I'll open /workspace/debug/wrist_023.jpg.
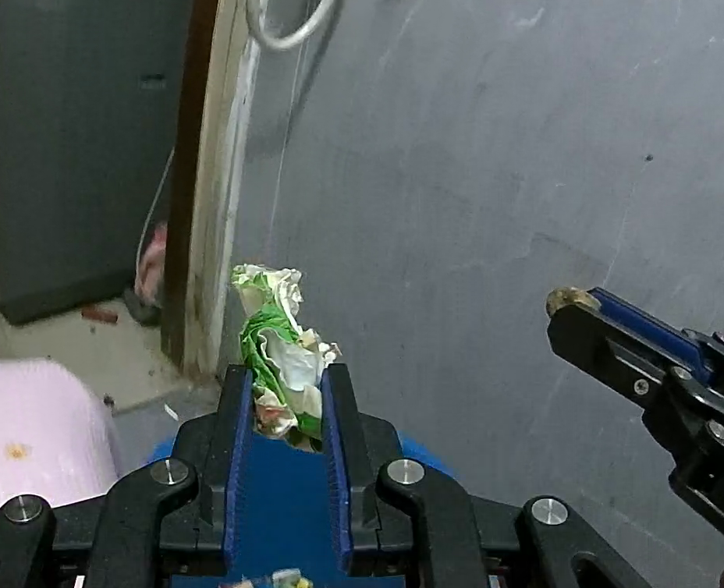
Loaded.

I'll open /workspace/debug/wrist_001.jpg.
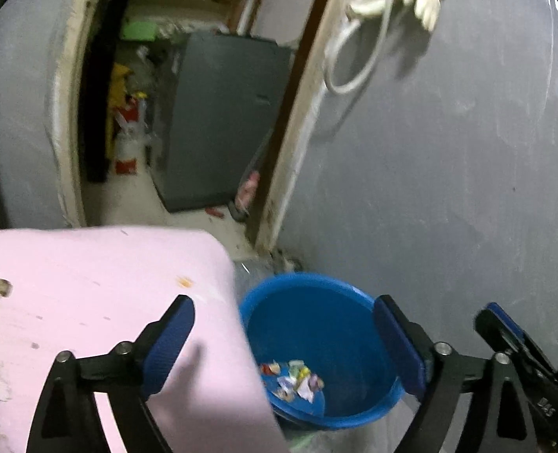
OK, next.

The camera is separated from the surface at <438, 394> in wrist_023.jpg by 74.5 cm.
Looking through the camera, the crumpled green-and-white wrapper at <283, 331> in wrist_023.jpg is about 13.4 cm away.
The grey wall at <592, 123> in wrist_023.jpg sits 50.4 cm from the camera.
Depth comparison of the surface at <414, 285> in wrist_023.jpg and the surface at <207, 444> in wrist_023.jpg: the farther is the surface at <414, 285> in wrist_023.jpg.
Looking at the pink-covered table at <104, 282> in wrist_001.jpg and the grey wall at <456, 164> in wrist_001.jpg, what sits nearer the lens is the pink-covered table.
